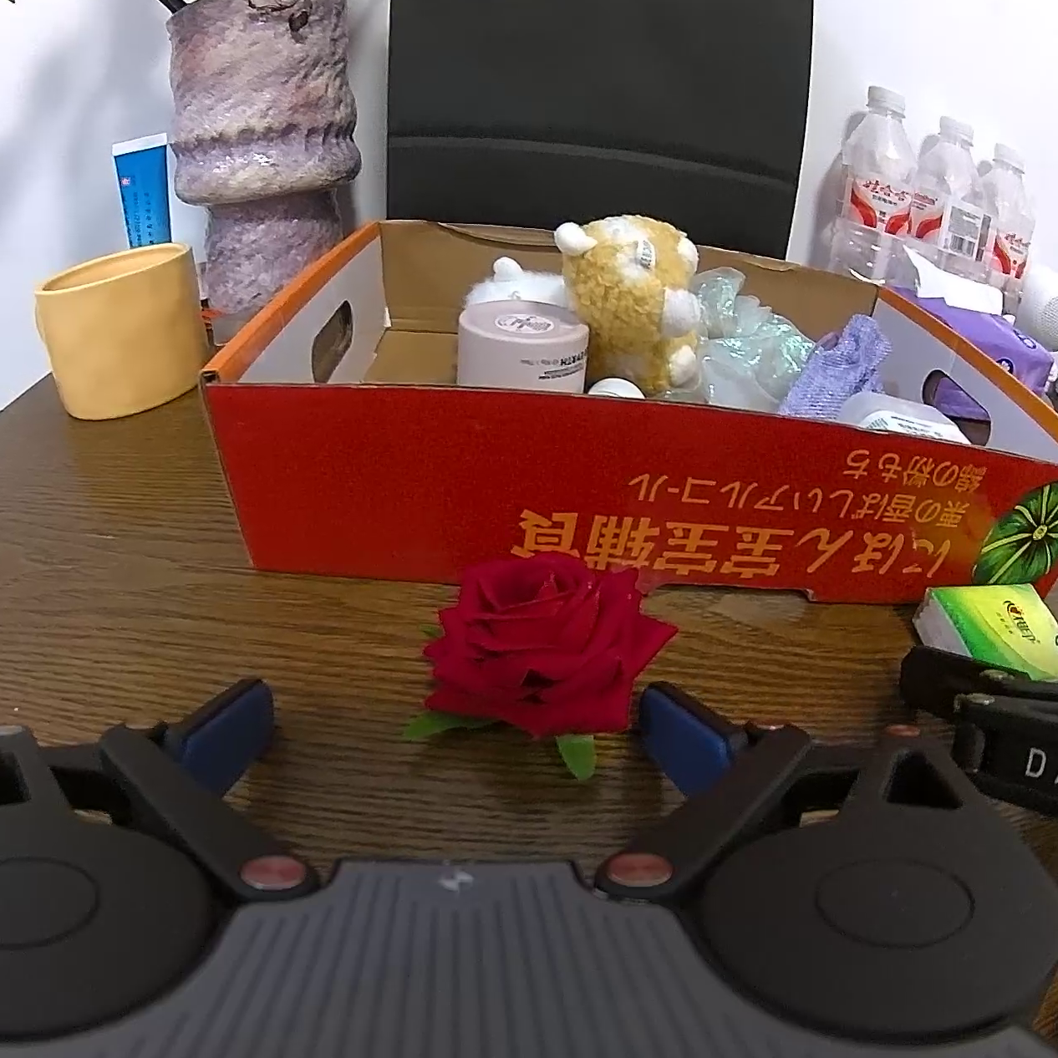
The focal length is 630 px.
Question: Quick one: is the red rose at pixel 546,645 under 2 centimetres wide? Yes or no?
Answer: No.

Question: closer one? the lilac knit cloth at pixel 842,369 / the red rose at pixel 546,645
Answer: The red rose.

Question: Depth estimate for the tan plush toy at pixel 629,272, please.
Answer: 21.6 centimetres.

